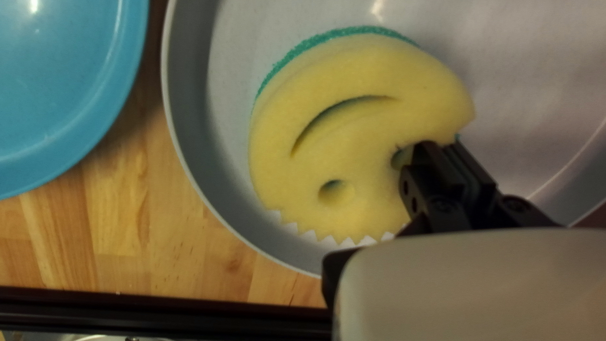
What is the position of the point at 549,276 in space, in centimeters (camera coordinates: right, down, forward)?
(5.1, 2.2, 6.8)

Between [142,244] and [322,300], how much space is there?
141 millimetres

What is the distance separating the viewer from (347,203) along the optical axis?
0.533 feet

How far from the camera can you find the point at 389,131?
0.461ft

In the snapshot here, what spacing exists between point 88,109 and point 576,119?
0.843ft

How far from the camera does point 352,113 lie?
0.451 feet

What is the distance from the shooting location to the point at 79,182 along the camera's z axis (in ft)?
0.623

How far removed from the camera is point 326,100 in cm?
13.3

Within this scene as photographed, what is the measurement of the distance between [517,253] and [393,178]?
8.2 centimetres

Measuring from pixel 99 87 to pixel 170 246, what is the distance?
0.364ft

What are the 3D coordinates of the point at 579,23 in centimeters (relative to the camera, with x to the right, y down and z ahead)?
(13.4, -6.9, 16.0)

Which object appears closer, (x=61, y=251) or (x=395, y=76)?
(x=395, y=76)

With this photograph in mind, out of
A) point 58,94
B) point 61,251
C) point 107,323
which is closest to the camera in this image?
point 58,94

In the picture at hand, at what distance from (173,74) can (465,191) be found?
122 millimetres

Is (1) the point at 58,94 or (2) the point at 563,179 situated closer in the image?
(1) the point at 58,94

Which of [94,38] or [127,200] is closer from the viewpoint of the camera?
[94,38]

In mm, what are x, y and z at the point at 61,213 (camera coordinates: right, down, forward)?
(-142, 27, 200)

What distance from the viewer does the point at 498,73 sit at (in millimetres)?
170

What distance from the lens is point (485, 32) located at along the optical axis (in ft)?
0.521

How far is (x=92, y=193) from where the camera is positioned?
0.194 metres

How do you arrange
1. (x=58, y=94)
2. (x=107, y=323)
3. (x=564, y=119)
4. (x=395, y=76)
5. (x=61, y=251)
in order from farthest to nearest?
1. (x=107, y=323)
2. (x=61, y=251)
3. (x=564, y=119)
4. (x=58, y=94)
5. (x=395, y=76)

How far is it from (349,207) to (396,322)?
3.95 inches

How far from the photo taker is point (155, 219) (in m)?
0.208
